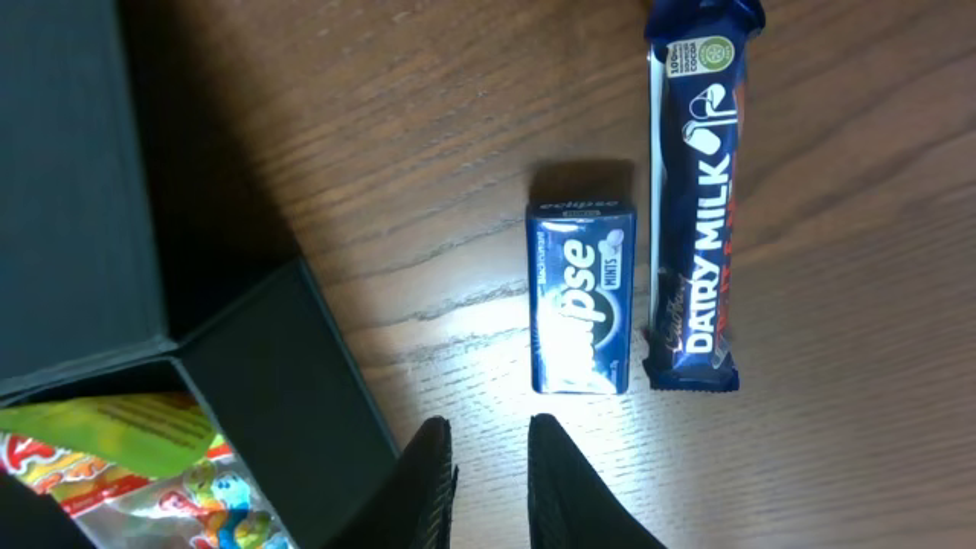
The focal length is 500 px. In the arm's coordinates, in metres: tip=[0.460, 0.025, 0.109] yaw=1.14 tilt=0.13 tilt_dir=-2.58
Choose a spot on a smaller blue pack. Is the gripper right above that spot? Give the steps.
Smaller blue pack: pixel (581, 231)
Where the gripper would land: (516, 257)
Gap right in the image ≈ 0.023 m
Gap up in the image ≈ 0.018 m
Image right, in the arm's axes = (cos(yaw), sin(yaw)) = (cos(1.14), sin(1.14)) = (0.418, 0.909)
Image up, in the arm's axes = (-sin(yaw), cos(yaw)) = (-0.909, 0.418)
Move = gap right * image right + gap up * image up = 0.023 * (0.418, 0.909) + 0.018 * (-0.909, 0.418) = (-0.007, 0.028) m
Goal = tip + move = (0.460, 0.025) + (-0.007, 0.028) = (0.453, 0.053) m
Distance to move = sqrt((-0.007)^2 + 0.028^2) = 0.029 m
Lined up (within 0.02 m)? 0.029 >= 0.02, so no
